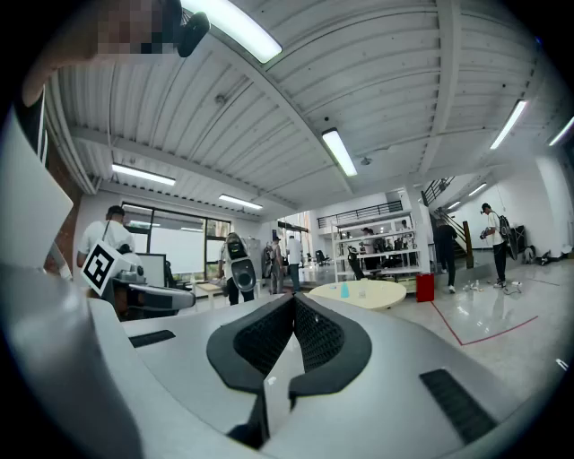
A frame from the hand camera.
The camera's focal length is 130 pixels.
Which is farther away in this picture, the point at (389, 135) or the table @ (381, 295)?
the point at (389, 135)
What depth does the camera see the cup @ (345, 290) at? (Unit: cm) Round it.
114 cm
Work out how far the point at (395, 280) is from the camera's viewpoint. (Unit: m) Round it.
2.35 m
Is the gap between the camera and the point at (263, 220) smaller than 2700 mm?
no
